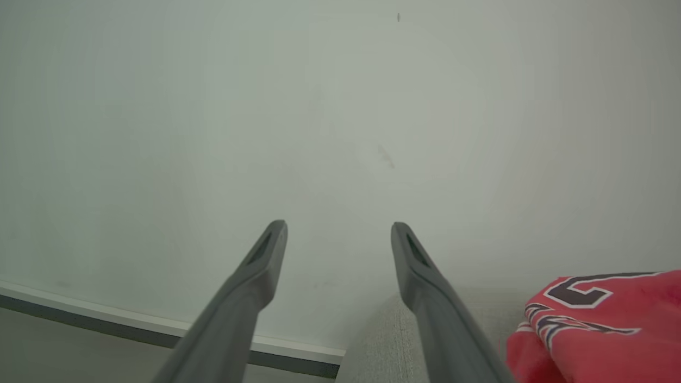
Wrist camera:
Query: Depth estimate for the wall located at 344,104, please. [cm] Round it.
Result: about 34 centimeters
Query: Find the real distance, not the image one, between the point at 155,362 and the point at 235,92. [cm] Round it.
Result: about 48 centimeters
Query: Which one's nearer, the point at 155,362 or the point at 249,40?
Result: the point at 249,40
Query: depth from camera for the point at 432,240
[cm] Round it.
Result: about 39 centimeters
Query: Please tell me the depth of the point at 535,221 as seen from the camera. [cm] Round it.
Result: about 37 centimeters
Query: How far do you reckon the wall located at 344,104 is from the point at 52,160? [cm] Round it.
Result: about 44 centimeters
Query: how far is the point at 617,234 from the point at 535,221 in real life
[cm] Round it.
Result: about 13 centimeters
